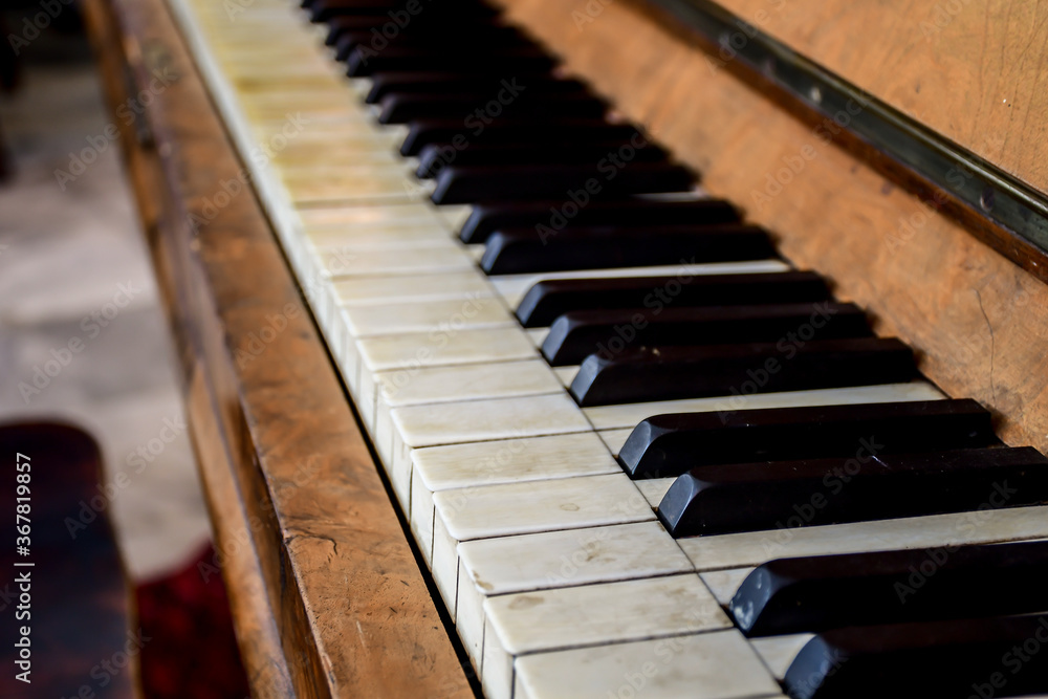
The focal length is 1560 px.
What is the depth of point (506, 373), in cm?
38.5
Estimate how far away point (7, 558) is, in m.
0.490
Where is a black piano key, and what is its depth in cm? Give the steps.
Location: (801, 435)
Endpoints: (621, 451), (989, 419)
Span in the image = √((989 − 621)² + (451 − 419)²) = 369 px
True span ≈ 8.4 cm
Distance from the camera = focal length × true span / span in the image = 1560 × 8.4 / 369 = 35.5 cm
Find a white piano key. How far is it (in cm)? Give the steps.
Location: (759, 400)
Endpoints: (586, 413), (938, 391)
Span in the image = √((938 − 586)² + (413 − 391)²) = 353 px
True span ≈ 8.5 cm
Distance from the camera = focal length × true span / span in the image = 1560 × 8.5 / 353 = 37.6 cm
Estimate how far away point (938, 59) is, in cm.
38.8
